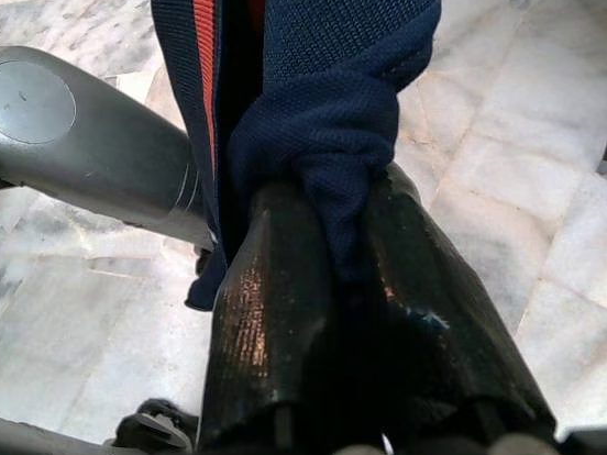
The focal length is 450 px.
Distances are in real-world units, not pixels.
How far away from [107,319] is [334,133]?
0.902m

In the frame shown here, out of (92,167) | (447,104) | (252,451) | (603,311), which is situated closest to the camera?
(252,451)

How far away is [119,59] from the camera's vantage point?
1.065 meters

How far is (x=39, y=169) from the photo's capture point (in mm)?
264

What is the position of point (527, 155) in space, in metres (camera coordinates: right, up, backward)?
(0.484, 0.156, -0.966)

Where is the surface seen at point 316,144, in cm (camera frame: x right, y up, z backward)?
(0.2, 1.3, -7.0)

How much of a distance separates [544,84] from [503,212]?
375 millimetres

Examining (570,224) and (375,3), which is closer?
(375,3)

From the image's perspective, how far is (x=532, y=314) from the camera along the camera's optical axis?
2.681 feet

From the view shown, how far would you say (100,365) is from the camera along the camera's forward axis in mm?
829

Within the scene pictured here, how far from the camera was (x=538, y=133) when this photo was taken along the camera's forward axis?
0.988 m

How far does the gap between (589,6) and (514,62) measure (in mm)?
276

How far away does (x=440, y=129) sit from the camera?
104.1 centimetres

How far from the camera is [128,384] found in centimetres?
81.1

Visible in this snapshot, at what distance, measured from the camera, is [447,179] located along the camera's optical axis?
3.191 feet

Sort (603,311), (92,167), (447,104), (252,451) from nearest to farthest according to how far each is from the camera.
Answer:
(252,451) < (92,167) < (603,311) < (447,104)

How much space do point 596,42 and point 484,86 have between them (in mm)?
297

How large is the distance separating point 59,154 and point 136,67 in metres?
0.896

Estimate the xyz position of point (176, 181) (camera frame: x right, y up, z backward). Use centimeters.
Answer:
(-9.3, 3.3, -32.0)

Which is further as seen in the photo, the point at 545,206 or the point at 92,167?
the point at 545,206

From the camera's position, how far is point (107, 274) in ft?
2.928

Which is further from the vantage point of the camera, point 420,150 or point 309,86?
point 420,150

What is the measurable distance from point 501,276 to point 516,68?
0.557 metres
